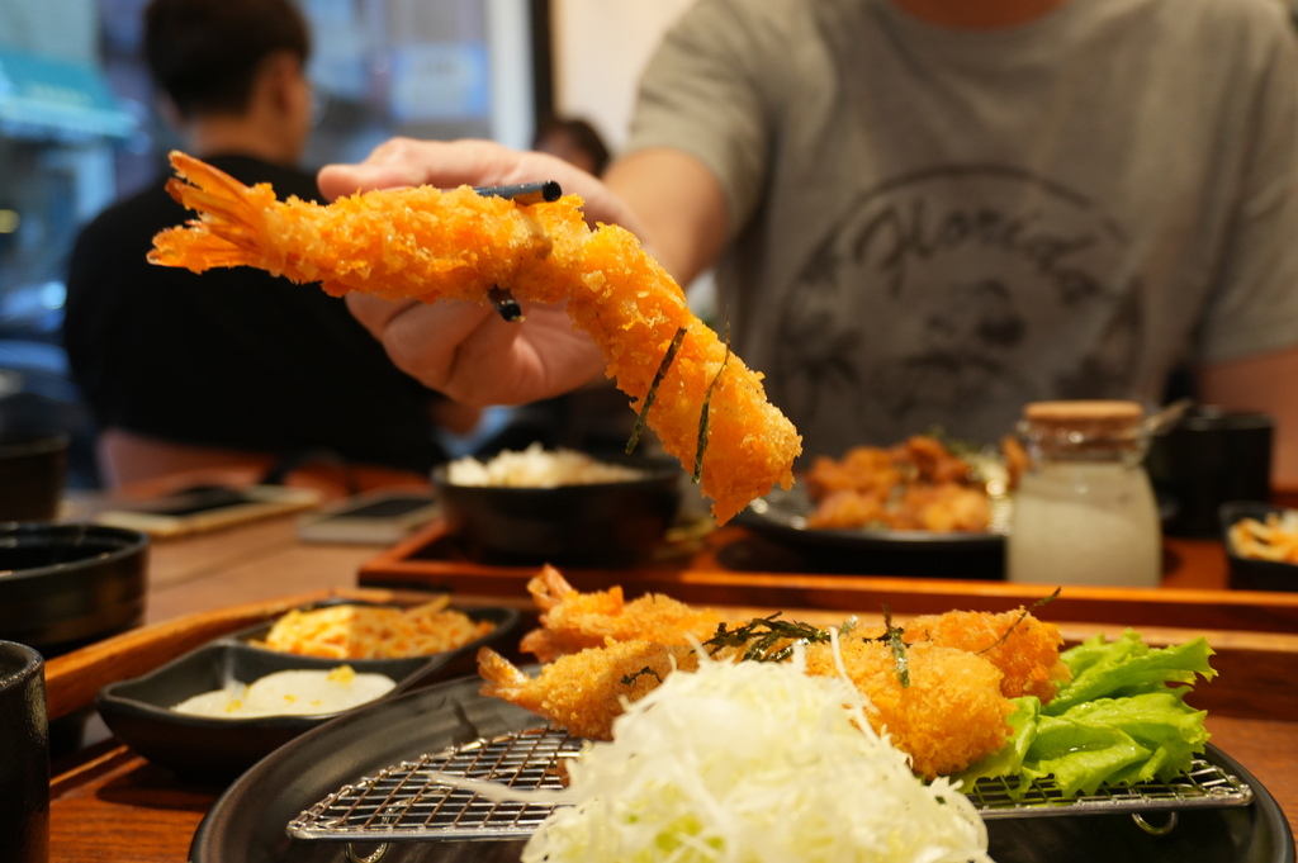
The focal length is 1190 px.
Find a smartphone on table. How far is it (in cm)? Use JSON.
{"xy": [370, 518], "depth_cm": 82.1}
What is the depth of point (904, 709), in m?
0.402
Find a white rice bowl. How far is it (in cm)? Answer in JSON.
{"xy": [538, 469], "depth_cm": 73.3}
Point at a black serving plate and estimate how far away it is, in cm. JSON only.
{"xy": [252, 734], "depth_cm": 44.7}
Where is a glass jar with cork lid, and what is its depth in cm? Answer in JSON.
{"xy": [1085, 498], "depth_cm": 61.1}
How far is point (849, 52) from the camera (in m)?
0.944
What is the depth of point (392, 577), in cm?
64.1
